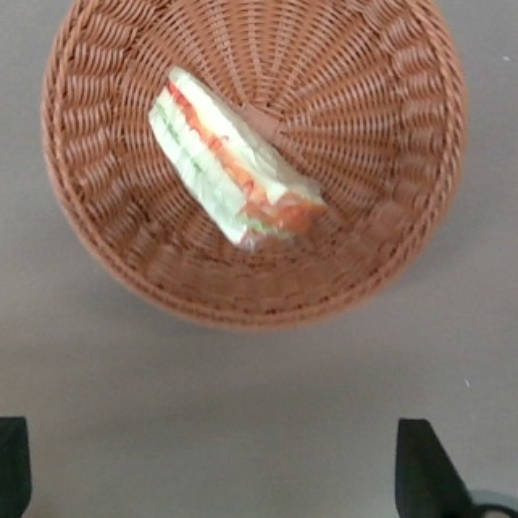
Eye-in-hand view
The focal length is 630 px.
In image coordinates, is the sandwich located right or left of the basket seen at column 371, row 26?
left
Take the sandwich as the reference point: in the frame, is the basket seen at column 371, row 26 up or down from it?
up
